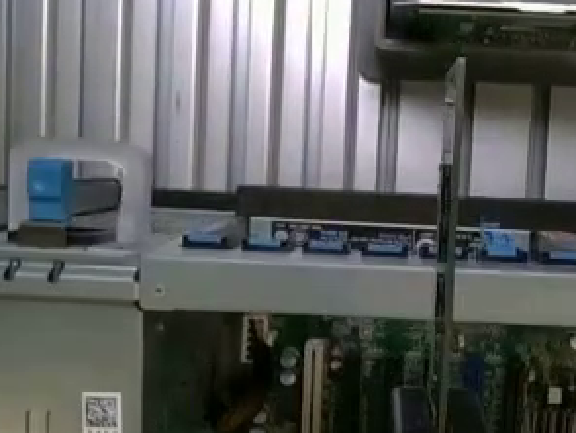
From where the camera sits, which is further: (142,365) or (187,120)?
(187,120)

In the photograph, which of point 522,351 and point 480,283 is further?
point 522,351

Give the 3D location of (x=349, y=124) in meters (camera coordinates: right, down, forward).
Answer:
(0.033, -0.048, 0.406)

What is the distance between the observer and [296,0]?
405 millimetres

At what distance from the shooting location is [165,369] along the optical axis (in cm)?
28.2

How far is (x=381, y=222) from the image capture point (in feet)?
1.284

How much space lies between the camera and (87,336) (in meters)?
0.256

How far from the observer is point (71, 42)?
0.421 m

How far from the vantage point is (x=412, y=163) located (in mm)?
403

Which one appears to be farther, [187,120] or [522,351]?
[187,120]

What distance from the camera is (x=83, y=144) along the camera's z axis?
11.30 inches

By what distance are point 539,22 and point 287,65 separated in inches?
5.46

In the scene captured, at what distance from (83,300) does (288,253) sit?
6.9 centimetres

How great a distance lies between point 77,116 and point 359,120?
0.149 metres

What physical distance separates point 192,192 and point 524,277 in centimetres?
21.9

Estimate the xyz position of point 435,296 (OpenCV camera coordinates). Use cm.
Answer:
(4.4, 2.4, 22.5)

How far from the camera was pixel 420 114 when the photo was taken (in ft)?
1.317
